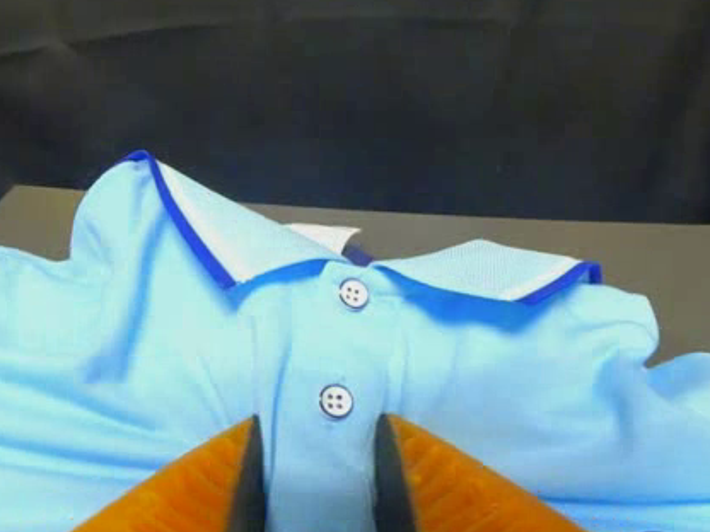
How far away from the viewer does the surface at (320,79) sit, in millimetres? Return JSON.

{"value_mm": 713}

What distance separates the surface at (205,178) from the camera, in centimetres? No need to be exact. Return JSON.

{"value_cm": 83}

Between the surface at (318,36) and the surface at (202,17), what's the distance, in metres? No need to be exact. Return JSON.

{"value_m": 0.16}

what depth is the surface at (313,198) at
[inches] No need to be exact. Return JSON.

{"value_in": 33}

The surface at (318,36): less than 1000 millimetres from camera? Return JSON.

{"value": true}

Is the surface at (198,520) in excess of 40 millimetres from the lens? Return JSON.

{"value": true}

